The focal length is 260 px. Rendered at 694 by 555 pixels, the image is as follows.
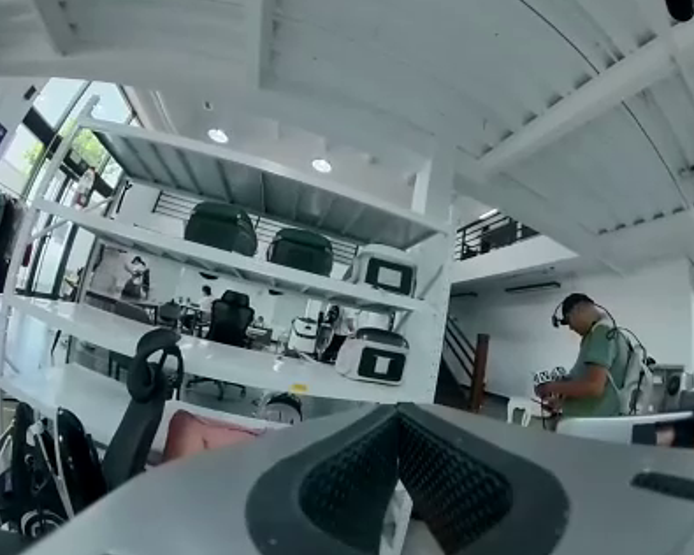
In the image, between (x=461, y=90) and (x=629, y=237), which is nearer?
(x=461, y=90)

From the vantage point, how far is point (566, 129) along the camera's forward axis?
1.205 m

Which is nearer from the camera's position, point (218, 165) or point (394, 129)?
point (218, 165)

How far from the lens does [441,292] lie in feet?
4.012

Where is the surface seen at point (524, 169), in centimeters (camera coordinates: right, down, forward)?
(157.2, -98.3, 194.1)

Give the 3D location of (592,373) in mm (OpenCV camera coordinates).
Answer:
(1195, 500, 940)

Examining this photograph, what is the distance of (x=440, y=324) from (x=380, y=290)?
342mm

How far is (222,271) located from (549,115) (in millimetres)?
2334

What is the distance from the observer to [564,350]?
324.7cm

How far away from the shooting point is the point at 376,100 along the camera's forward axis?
1.755 metres

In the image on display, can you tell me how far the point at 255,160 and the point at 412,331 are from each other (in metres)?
1.159

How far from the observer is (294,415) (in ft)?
5.426

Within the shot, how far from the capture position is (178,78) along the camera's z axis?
1572 millimetres

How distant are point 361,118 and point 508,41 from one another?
3.791 ft

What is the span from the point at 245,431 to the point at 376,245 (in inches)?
37.53

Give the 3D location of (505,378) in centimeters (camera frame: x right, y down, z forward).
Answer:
(283.2, 190.2, 415.6)

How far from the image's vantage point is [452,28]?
1066mm

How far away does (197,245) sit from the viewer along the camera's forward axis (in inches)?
38.72

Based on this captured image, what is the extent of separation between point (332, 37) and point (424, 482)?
6.611 feet

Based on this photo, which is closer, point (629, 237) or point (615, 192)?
point (615, 192)

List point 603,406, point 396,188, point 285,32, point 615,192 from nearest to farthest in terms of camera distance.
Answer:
point 603,406
point 285,32
point 615,192
point 396,188

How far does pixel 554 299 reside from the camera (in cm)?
362.1

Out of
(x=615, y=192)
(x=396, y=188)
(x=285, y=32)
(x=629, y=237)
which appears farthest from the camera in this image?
(x=396, y=188)
